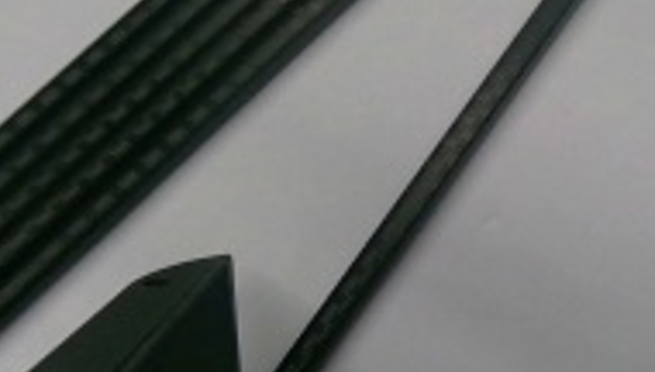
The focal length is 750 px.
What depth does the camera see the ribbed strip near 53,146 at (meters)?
0.13 m.
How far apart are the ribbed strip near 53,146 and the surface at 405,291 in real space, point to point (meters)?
0.06 m.
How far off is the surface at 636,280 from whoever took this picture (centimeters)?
11 cm.
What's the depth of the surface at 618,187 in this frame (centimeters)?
12 cm.
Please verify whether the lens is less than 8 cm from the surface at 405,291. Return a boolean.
False
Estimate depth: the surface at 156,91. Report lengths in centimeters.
13 cm.
